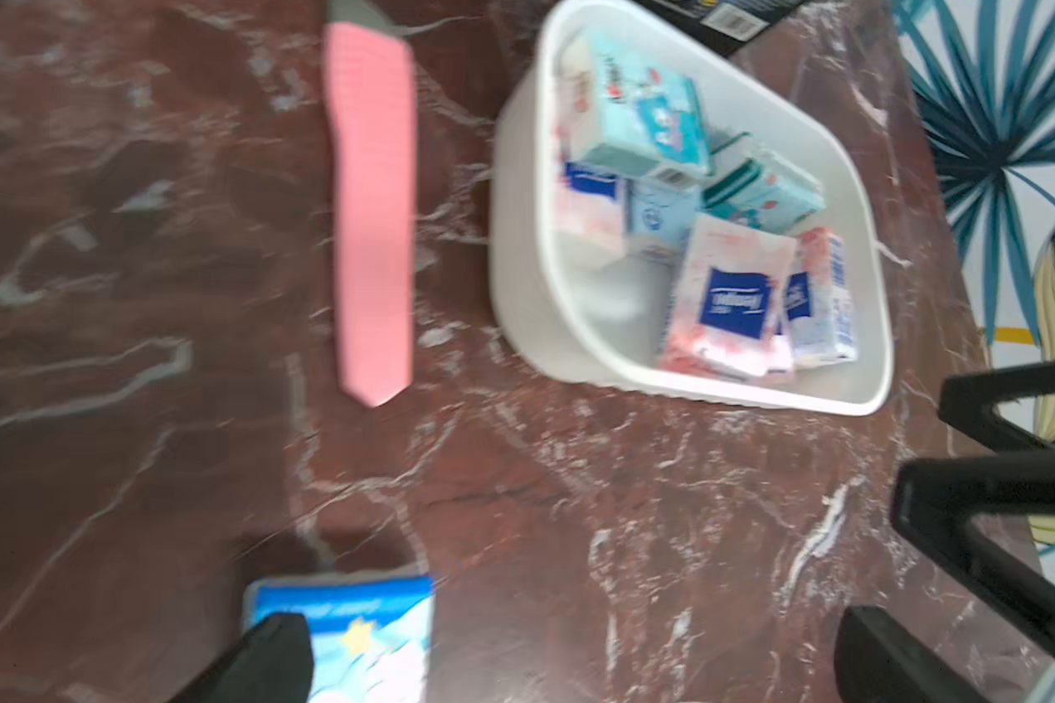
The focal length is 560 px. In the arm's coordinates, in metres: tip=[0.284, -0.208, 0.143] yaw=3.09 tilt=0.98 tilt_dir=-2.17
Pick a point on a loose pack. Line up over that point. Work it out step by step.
Loose pack: pixel (362, 691)
Spot straight below the gripper: (369, 579)
Offset right in the image ≈ 0.000 m
Offset up in the image ≈ -0.028 m
Image right, in the arm's axes = (cos(yaw), sin(yaw)) = (cos(3.09), sin(3.09)) = (-0.999, 0.052)
Image up, in the arm's axes = (-sin(yaw), cos(yaw)) = (-0.052, -0.999)
Move = offset right * image right + offset up * image up = 0.000 * (-0.999, 0.052) + (-0.028) * (-0.052, -0.999) = (0.001, 0.028) m
Goal = tip + move = (0.284, -0.208) + (0.001, 0.028) = (0.285, -0.180) m
Distance to move = sqrt(0.001^2 + 0.028^2) = 0.028 m
Lined up already (within 0.02 m)? 0.028 >= 0.02, so no
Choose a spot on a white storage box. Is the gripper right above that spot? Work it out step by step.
White storage box: pixel (520, 166)
Spot straight below the gripper: (369, 579)
Offset right in the image ≈ 0.034 m
Offset up in the image ≈ 0.138 m
Image right, in the arm's axes = (cos(yaw), sin(yaw)) = (cos(3.09), sin(3.09)) = (-0.999, 0.052)
Image up, in the arm's axes = (-sin(yaw), cos(yaw)) = (-0.052, -0.999)
Move = offset right * image right + offset up * image up = 0.034 * (-0.999, 0.052) + 0.138 * (-0.052, -0.999) = (-0.041, -0.136) m
Goal = tip + move = (0.284, -0.208) + (-0.041, -0.136) = (0.243, -0.344) m
Distance to move = sqrt((-0.041)^2 + (-0.136)^2) = 0.142 m
Lined up (within 0.02 m)? 0.142 >= 0.02, so no
